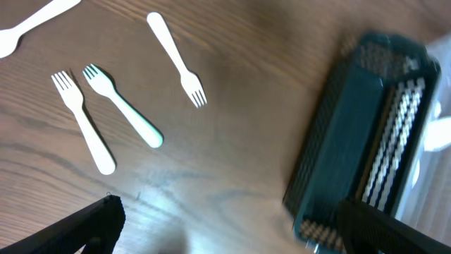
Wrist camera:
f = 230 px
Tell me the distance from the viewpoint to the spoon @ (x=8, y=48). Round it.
approximately 13 inches
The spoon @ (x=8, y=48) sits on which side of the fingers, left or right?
left
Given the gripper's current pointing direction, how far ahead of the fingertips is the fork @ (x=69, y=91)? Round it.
approximately 10 inches
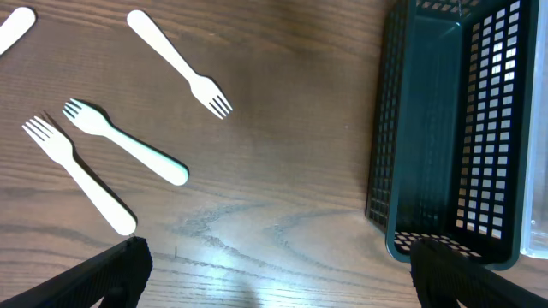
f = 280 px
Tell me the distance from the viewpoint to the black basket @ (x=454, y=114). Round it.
approximately 14 inches
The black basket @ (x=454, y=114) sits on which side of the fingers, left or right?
right
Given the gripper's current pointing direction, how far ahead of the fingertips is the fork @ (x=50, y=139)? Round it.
approximately 8 inches
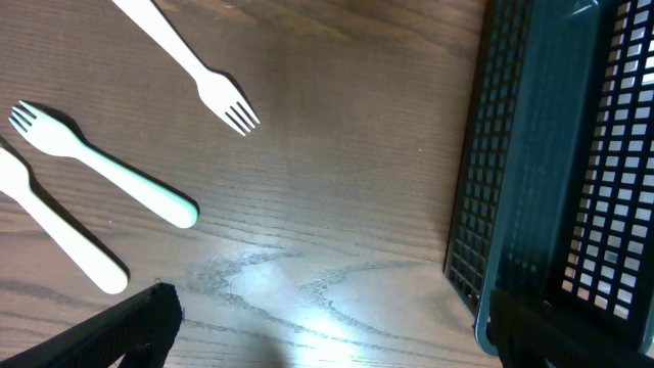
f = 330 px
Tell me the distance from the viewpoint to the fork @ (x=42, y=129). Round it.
approximately 10 inches
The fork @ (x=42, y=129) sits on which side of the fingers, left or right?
left
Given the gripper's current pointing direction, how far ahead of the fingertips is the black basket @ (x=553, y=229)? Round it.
approximately 7 inches
